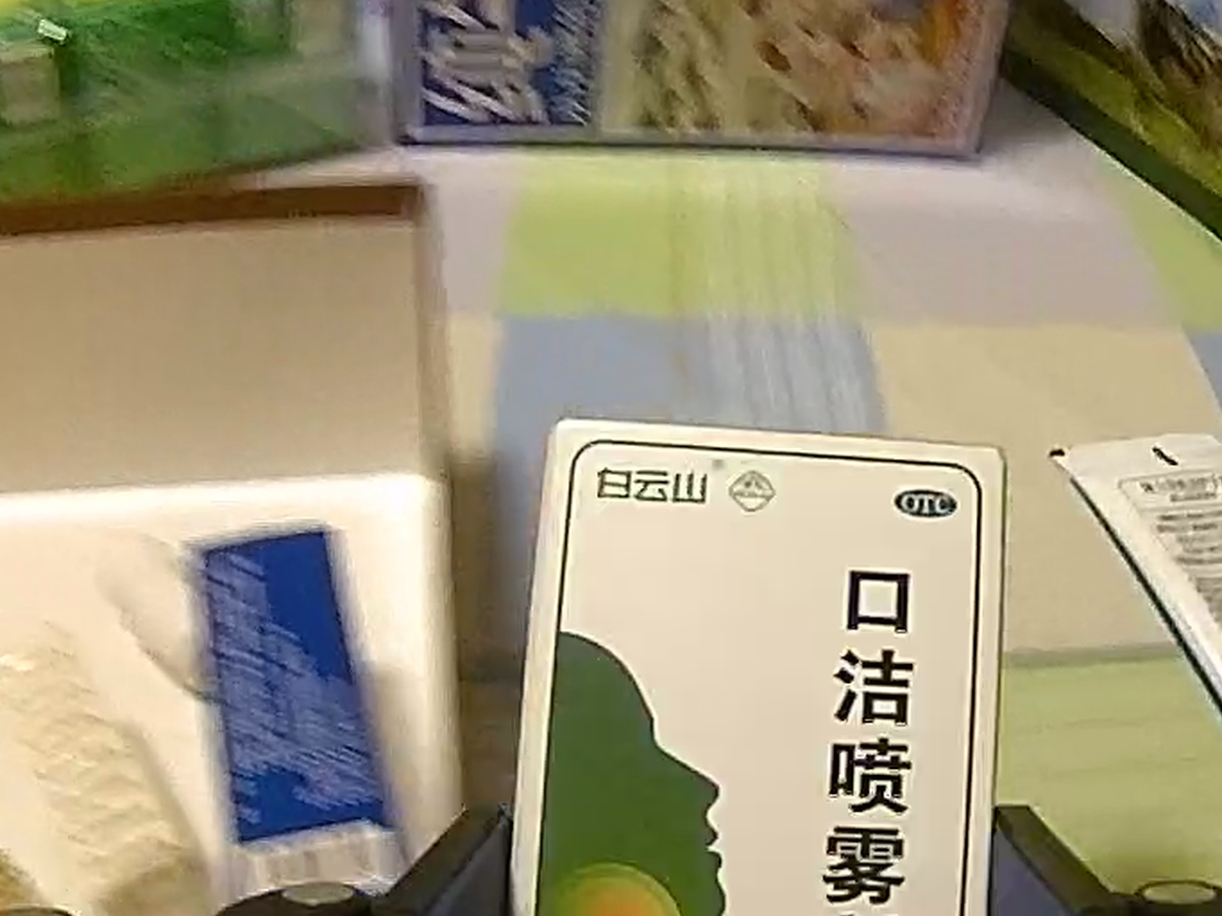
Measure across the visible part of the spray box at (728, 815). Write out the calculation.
True size ≈ 5.3 cm
Edges: (516, 803), (987, 830)
Size in pixels = √((987 − 516)² + (830 − 803)²) = 472 px
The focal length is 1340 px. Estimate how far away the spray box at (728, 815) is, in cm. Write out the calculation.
Distance = focal length × true size ÷ size in pixels = 1340 × 5.3 ÷ 472 = 15.0 cm
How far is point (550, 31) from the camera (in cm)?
56.3
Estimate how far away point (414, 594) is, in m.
0.41
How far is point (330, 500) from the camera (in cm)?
43.2
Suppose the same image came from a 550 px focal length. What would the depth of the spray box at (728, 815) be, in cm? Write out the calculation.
Distance = focal length × true size ÷ size in pixels = 550 × 5.3 ÷ 472 = 6.2 cm
